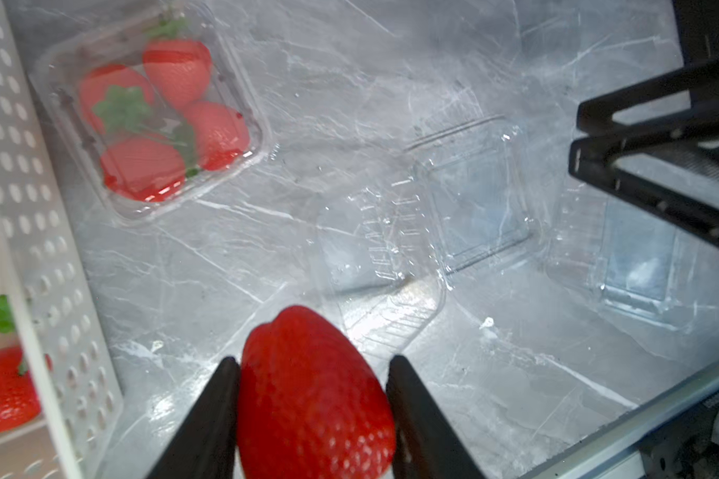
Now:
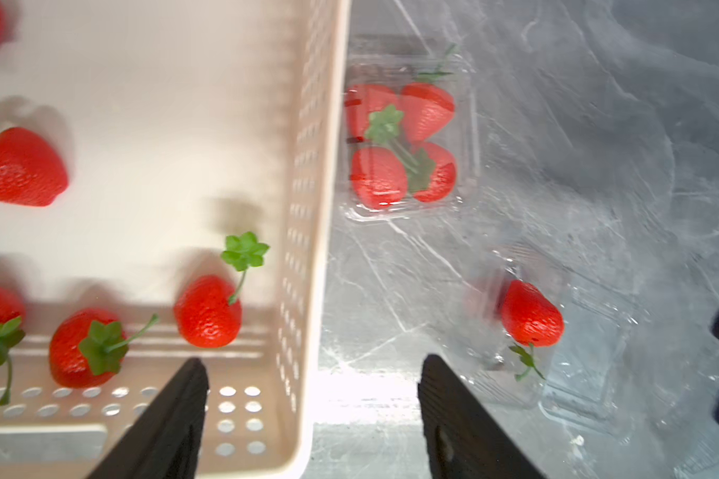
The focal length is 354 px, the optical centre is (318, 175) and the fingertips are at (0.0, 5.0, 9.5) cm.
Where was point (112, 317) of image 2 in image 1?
out of view
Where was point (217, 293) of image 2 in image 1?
out of view
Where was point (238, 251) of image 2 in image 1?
[4, 319]
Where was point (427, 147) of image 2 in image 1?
[193, 109]
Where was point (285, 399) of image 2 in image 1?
[95, 449]
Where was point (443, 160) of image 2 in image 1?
[213, 119]
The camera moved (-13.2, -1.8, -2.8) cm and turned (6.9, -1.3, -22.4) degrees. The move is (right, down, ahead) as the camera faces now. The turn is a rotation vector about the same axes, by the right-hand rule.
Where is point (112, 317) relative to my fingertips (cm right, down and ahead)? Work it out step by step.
Same point in image 1: out of view, so can't triangulate
Depth ≈ 21.1 cm
Right of the camera ≈ -12.3 cm
Down from the camera ≈ 7.9 cm
Offset = (right, down, depth) - fingertips = (-12.3, 7.9, 21.1) - (0.0, 5.0, 9.5) = (-12.3, 2.9, 11.6) cm
Between the fingers? no
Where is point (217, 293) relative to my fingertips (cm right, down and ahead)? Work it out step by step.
Same point in image 1: out of view, so can't triangulate
Depth ≈ 21.6 cm
Right of the camera ≈ -6.1 cm
Down from the camera ≈ 6.7 cm
Offset = (right, down, depth) - fingertips = (-6.1, 6.7, 21.6) - (0.0, 5.0, 9.5) = (-6.1, 1.7, 12.1) cm
Between the fingers? no
